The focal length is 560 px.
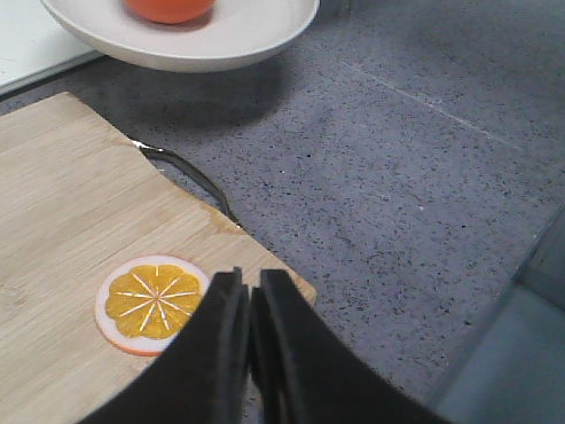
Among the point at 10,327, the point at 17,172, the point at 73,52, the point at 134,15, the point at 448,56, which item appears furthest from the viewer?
the point at 448,56

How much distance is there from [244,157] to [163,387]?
1.059 ft

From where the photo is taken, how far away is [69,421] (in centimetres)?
24.0

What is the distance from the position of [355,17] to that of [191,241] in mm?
346

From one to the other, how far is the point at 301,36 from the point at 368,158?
17.7cm

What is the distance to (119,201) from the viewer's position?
327mm

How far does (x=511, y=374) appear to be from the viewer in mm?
1295

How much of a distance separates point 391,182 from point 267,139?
93mm

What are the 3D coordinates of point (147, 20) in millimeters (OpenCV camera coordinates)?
(-98, -139, 396)

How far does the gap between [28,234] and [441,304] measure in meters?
0.231

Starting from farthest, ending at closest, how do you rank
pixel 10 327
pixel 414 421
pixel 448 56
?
pixel 448 56
pixel 10 327
pixel 414 421

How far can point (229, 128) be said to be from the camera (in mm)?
412

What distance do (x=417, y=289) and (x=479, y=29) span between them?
34.7cm

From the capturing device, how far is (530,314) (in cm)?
141.0

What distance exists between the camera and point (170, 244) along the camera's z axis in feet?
1.014

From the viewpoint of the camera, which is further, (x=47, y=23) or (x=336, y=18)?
(x=336, y=18)

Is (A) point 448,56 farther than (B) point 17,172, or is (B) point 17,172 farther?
(A) point 448,56

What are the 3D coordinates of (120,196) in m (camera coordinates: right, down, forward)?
(-0.096, -0.009, 0.330)

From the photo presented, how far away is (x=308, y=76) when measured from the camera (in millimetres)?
472

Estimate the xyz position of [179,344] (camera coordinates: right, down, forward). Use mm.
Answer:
(-16, 21, 89)

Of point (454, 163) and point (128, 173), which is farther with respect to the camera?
point (454, 163)

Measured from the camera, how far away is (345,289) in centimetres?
32.2

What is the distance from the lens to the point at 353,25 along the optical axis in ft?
1.787
